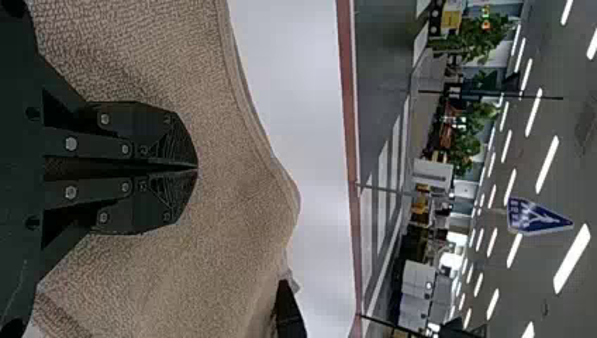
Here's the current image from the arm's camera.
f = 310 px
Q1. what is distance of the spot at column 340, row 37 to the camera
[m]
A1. 2.57

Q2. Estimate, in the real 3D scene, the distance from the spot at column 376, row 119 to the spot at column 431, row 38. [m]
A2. 5.03

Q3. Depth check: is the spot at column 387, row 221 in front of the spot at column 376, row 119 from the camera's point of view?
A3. no

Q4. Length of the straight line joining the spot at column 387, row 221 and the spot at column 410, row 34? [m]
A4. 3.65

